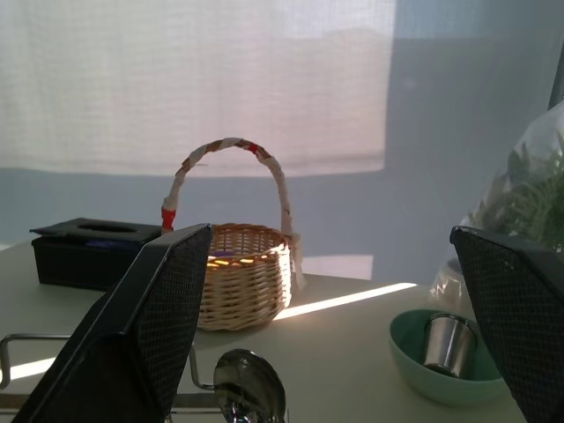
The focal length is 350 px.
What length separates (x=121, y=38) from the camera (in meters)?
0.800

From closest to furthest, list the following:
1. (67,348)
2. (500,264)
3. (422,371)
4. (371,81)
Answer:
(67,348), (500,264), (422,371), (371,81)

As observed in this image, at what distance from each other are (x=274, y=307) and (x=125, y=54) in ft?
2.273

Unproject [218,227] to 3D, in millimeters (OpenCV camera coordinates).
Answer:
(-106, 29, 618)

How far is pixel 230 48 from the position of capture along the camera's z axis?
76.5 cm

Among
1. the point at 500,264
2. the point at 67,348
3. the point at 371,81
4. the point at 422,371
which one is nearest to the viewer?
the point at 67,348

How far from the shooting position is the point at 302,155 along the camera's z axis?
0.804 m

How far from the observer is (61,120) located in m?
0.883

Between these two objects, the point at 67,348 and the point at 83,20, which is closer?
the point at 67,348

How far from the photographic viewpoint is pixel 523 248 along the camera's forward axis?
76 millimetres

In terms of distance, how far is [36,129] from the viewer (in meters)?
0.902

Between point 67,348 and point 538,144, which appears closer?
point 67,348

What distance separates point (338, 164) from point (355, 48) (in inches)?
9.69

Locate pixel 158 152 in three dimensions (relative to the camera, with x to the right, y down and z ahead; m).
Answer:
(-0.298, -0.147, 0.860)

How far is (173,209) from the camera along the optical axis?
485 millimetres

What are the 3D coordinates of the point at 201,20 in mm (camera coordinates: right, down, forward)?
(-170, -418, 759)

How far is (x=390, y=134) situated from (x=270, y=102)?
0.904 feet

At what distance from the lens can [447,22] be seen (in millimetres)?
681

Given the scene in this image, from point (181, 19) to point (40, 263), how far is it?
1.884ft

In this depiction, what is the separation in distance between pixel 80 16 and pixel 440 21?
2.600 ft

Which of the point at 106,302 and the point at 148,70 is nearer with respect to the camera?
the point at 106,302

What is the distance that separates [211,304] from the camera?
1.477ft

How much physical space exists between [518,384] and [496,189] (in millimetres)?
470
